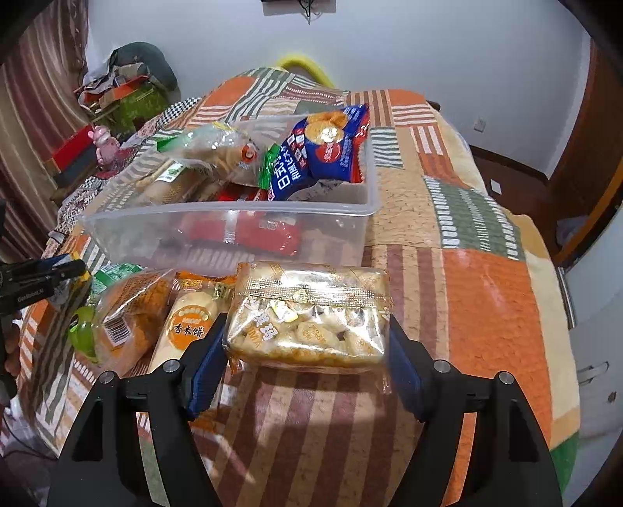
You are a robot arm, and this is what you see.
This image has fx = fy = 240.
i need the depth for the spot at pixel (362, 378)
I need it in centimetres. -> Looks like 12.6 centimetres.
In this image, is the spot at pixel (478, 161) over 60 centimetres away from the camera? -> Yes.
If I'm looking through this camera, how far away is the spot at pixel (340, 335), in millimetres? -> I'd estimate 94 millimetres.
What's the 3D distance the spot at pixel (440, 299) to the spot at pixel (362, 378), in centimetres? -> roughly 7.6 centimetres
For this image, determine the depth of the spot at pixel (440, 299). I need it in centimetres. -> 14.6 centimetres or so.
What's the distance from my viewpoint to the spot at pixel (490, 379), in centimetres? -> I'd estimate 6.2 centimetres.
